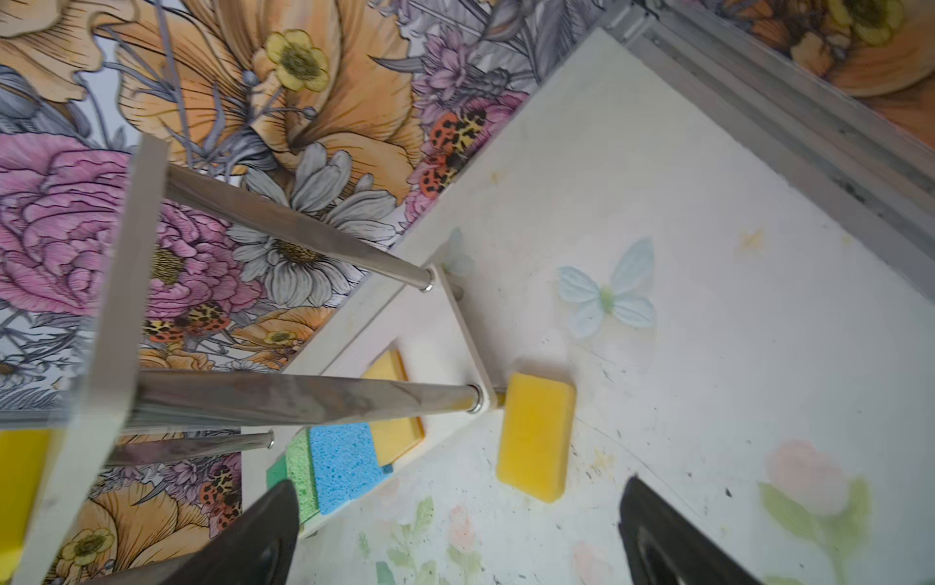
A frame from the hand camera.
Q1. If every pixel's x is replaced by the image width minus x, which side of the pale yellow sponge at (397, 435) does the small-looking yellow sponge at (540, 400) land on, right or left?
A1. left

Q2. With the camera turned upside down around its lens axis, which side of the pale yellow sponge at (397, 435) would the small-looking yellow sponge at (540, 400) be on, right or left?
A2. left

